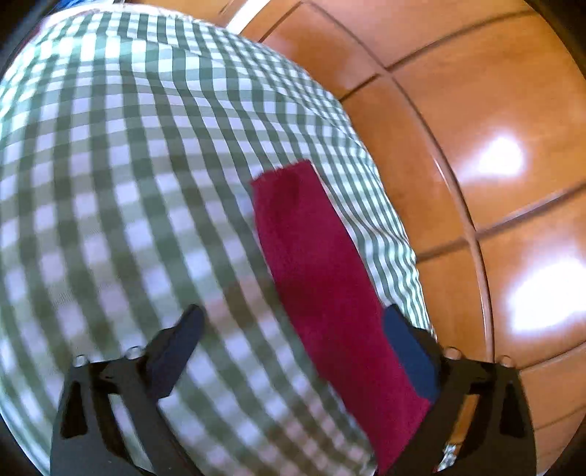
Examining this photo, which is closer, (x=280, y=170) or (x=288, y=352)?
(x=288, y=352)

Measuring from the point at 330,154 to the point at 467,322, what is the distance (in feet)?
1.32

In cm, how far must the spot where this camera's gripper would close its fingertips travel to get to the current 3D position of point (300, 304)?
3.9

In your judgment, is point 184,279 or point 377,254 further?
point 377,254

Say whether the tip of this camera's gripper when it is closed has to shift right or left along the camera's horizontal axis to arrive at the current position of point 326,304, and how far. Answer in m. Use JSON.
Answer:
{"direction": "right", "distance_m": 0.029}

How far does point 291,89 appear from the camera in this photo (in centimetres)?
26.4

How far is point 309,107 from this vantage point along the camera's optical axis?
0.915 ft

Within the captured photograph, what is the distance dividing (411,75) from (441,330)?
0.49 m

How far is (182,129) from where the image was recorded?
0.448ft

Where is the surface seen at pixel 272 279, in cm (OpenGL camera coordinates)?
(-1.4, -2.4, -15.8)

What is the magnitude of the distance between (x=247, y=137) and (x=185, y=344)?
171mm

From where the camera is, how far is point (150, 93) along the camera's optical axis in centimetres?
12.1

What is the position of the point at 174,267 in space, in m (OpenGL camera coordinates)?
(-0.064, -0.012, -0.112)

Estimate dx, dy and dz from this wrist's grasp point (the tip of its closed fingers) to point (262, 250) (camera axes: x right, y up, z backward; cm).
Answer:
(-2.0, 3.1, -2.9)

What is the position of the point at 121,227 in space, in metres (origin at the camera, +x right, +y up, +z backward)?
(-0.091, 0.010, -0.095)

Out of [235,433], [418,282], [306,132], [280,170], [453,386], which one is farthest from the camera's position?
[418,282]

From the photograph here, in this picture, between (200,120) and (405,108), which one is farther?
(405,108)

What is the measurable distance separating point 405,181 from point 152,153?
0.37m

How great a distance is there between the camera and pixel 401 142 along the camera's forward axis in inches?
12.86

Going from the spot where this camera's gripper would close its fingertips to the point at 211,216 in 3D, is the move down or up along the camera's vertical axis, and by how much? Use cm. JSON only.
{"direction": "up", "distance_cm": 5.3}

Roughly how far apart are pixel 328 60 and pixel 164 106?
0.39 m

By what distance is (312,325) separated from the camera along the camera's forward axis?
168 millimetres

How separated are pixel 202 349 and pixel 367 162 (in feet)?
1.20

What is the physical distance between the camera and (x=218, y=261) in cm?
13.2

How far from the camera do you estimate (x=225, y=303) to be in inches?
5.01

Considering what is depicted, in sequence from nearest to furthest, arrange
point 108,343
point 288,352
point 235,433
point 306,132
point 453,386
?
point 453,386, point 108,343, point 235,433, point 288,352, point 306,132

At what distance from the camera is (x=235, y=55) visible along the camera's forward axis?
0.667 feet
